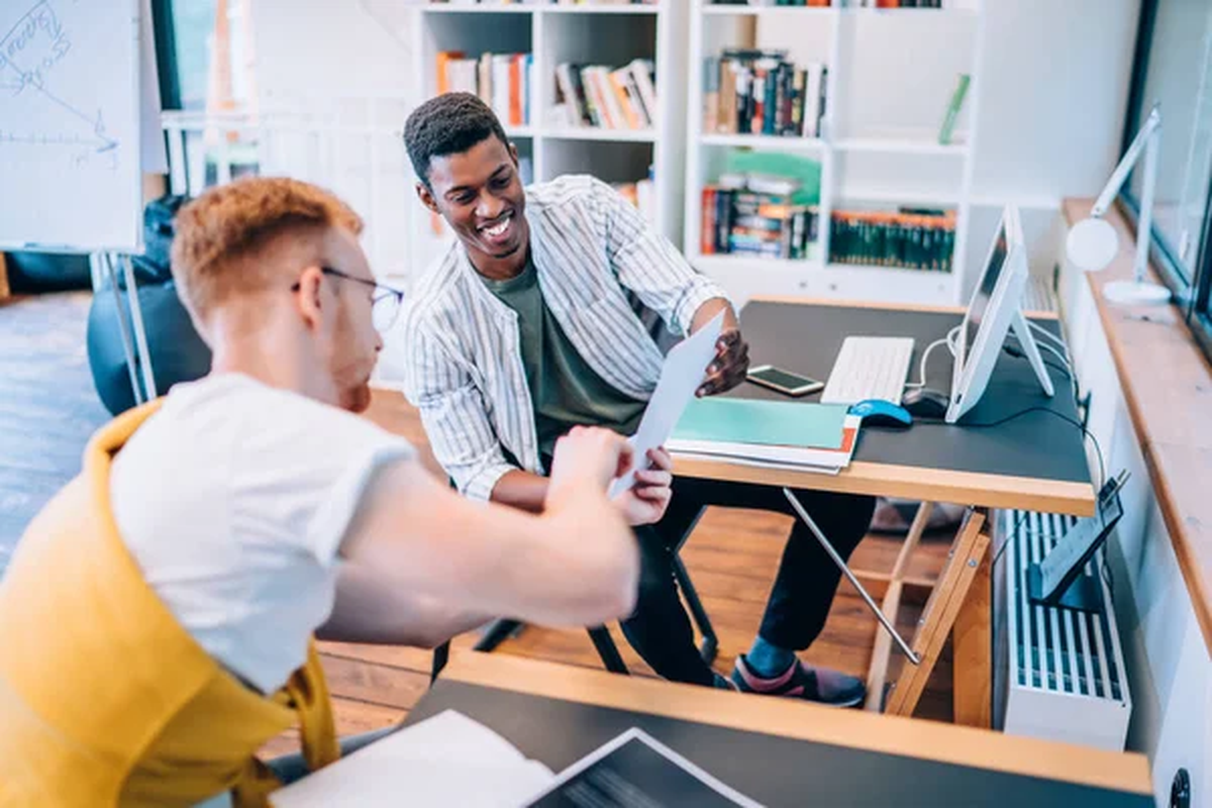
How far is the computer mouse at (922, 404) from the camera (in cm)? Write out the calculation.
Edges: (901, 403), (949, 403)
Real size parallel to the image plane: about 8.1 cm
Size in pixels = 949 - 901 = 48 px
Focal length: about 1120 px
Distance from the camera = focal length * real size / size in pixels = 1120 * 8.1 / 48 = 189.0 cm
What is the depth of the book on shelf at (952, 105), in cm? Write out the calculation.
Edges: (967, 73), (942, 144)
Real size parallel to the image plane: about 24.3 cm
Size in pixels = sqrt((967 - 942)^2 + (144 - 73)^2) = 75 px
Distance from the camera = focal length * real size / size in pixels = 1120 * 24.3 / 75 = 362.9 cm
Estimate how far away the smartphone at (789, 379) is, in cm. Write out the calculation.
Edges: (749, 368), (819, 392)
Real size parallel to the image plane: about 13.5 cm
Size in pixels = sqrt((819 - 749)^2 + (392 - 368)^2) = 74 px
Distance from the camera = focal length * real size / size in pixels = 1120 * 13.5 / 74 = 204.3 cm
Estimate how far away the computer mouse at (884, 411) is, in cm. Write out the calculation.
Edges: (848, 410), (911, 415)
Real size parallel to the image plane: about 10.3 cm
Size in pixels = sqrt((911 - 848)^2 + (415 - 410)^2) = 63 px
Distance from the camera = focal length * real size / size in pixels = 1120 * 10.3 / 63 = 183.1 cm
